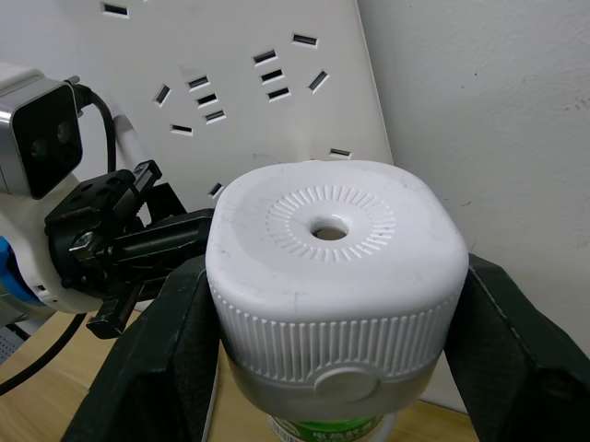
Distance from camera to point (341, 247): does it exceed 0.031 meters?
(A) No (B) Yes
B
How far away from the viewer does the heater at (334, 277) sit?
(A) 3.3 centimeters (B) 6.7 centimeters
B
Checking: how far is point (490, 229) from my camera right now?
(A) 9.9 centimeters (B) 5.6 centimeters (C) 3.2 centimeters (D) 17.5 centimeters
D
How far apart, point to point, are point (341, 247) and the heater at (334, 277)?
1.1 centimeters.
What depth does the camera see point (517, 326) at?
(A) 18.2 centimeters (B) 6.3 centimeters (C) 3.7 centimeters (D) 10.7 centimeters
B
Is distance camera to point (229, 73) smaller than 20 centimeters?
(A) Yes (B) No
A
